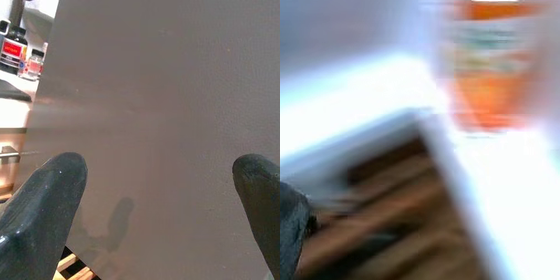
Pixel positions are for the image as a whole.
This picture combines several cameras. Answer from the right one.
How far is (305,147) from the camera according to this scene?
1.147ft

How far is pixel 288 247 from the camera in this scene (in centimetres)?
8.9

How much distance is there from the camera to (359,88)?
0.401m

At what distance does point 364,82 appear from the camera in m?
0.408
